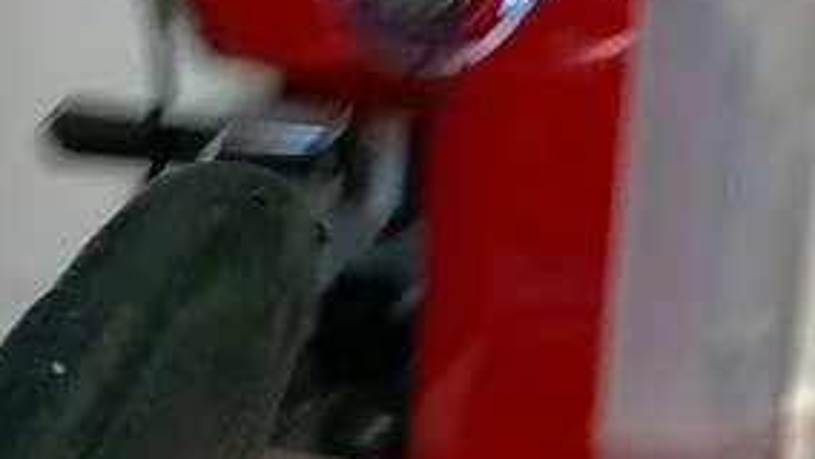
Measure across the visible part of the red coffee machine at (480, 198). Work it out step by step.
True span ≈ 30.8 cm
Opposite edges: (59, 138), (801, 245)
Apparent span = √((801 - 59)² + (245 - 138)²) = 750 px
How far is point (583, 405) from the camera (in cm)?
39.3
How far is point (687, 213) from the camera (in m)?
0.395
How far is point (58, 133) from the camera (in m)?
0.491
